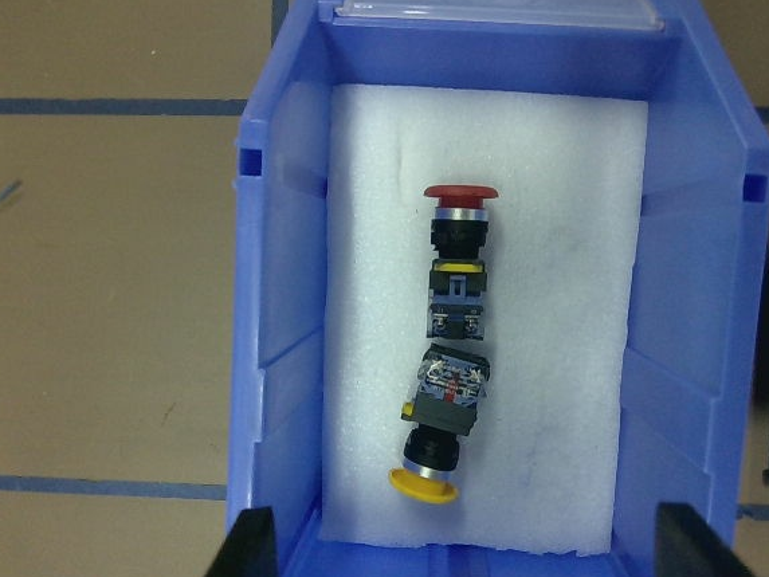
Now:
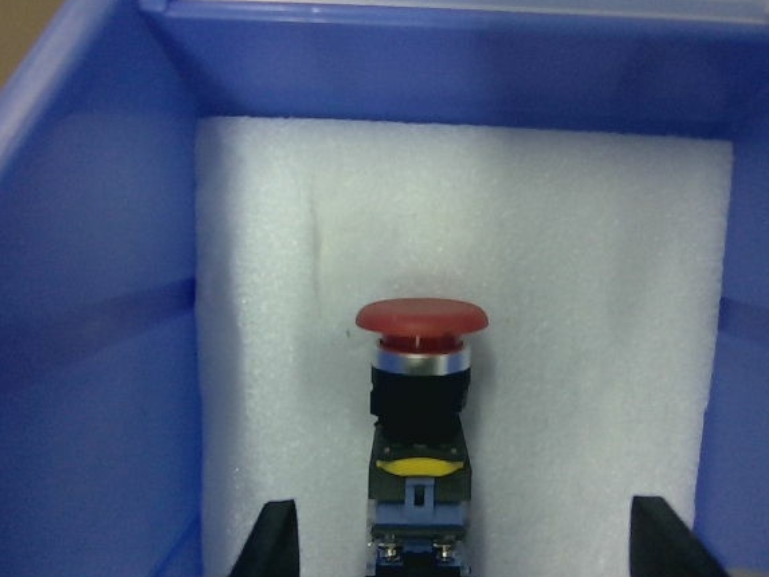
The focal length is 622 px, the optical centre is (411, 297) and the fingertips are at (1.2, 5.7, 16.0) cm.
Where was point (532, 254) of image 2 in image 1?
[527, 166]
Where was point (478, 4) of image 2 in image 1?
[494, 19]
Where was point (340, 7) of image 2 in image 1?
[422, 20]
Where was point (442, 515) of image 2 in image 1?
[470, 300]
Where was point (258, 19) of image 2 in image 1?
[378, 26]
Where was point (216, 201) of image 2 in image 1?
[343, 133]
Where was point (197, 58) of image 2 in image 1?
[342, 49]
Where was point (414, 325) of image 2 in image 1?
[457, 191]
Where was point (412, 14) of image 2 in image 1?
[461, 24]
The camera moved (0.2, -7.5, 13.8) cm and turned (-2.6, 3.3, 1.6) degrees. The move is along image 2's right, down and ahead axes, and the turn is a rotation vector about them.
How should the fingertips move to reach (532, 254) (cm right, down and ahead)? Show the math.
Same point in image 1: (527, 166)
Lens distortion: small
Without the rotation = (527, 166) rotated by (2.6, -3.3, -1.6) degrees = (487, 135)
Parallax in y = 135 - 254 = -119 px
Pixels from centre = 135 - 297 = -162 px
Depth = (focal length · move down - pixels from centre · move ahead) / parallax = (622 · (-7.5) - (-162) · 13.8) / (-119) = (-4665 - (-2235.6)) / (-119) = -2429.4 / (-119) = 20.4 cm
Right of the camera = (x - centre x) · depth / focal length = (532 - 411) · 20.4 / 622 = 4.0 cm
Down from the camera = (y - centre y) · depth / focal length = (254 - 297) · 20.4 / 622 = -1.4 cm
From the fingertips = (right, down, depth) - fingertips = (4.0, -1.4, 20.4) - (1.2, 5.7, 16.0) = (2.8, -7.1, 4.4) cm
Between the fingers? no
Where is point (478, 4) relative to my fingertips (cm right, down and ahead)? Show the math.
Same point in image 1: (494, 19)
Lens distortion: small
Without the rotation = (494, 19) rotated by (2.6, -3.3, -1.6) degrees = (451, -16)
Parallax in x = 451 - 478 = -27 px
Pixels from centre = 451 - 411 = 40 px
Depth = (focal length · move right - pixels from centre · move ahead) / parallax = (622 · 0.2 - 40 · 13.8) / (-27) = (124.4 - 552) / (-27) = -427.6 / (-27) = 15.8 cm
Right of the camera = (x - centre x) · depth / focal length = (478 - 411) · 15.8 / 622 = 1.7 cm
Down from the camera = (y - centre y) · depth / focal length = (4 - 297) · 15.8 / 622 = -7.4 cm
From the fingertips = (right, down, depth) - fingertips = (1.7, -7.4, 15.8) - (1.2, 5.7, 16.0) = (0.5, -13.1, -0.2) cm
Between the fingers? no
